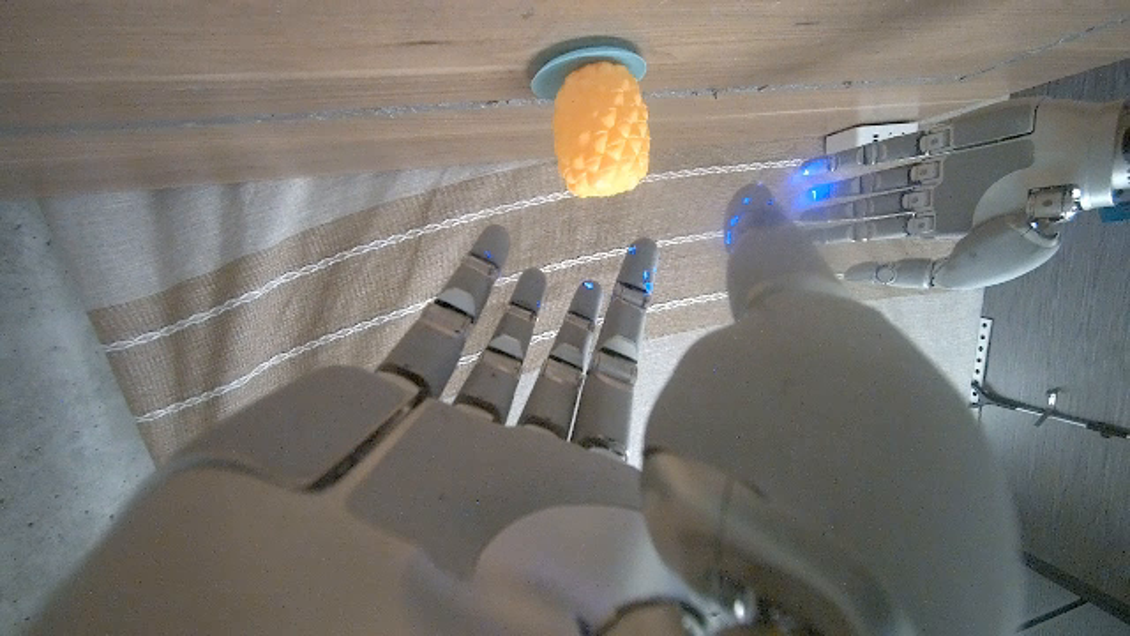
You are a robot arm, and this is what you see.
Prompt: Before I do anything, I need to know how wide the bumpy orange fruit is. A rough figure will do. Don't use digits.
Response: seven centimetres

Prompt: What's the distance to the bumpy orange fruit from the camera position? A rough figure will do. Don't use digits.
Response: thirty-one centimetres

